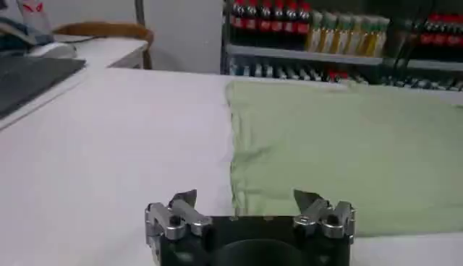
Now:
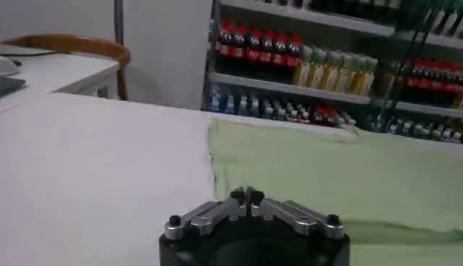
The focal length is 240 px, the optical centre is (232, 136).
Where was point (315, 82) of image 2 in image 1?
[327, 46]
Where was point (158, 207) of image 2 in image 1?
[196, 131]
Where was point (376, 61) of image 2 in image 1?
[388, 20]
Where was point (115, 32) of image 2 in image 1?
[136, 16]
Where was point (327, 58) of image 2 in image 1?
[337, 22]
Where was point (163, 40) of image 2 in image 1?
[181, 18]
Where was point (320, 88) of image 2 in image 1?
[332, 52]
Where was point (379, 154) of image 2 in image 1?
[366, 99]
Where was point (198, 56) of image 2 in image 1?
[214, 31]
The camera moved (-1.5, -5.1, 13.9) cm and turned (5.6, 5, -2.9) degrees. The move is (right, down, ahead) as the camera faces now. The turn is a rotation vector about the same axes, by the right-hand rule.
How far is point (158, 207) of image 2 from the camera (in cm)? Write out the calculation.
Same point in image 1: (196, 131)
Lens distortion: small
With the camera's turn undone = (196, 131) rotated by (-5.6, -5, 2.9) degrees = (174, 152)
Disparity in y = 152 - 207 = -55 px
Pixels from centre = 152 - 136 = 16 px
Depth = (focal length * move down - pixels from centre * move ahead) / disparity = (240 * (-5.1) - 16 * 13.9) / (-55) = (-1224 - 222.4) / (-55) = -1446.4 / (-55) = 26.3 cm
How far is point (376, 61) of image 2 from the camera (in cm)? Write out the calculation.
Same point in image 1: (388, 20)
Lens distortion: small
With the camera's turn undone = (388, 20) rotated by (-5.6, -5, 2.9) degrees = (359, 59)
Disparity in x = 359 - 376 = -17 px
Pixels from centre = 359 - 232 = 127 px
Depth = (focal length * move right - pixels from centre * move ahead) / disparity = (240 * (-1.5) - 127 * 13.9) / (-17) = (-360 - 1765.3) / (-17) = -2125.3 / (-17) = 125.0 cm
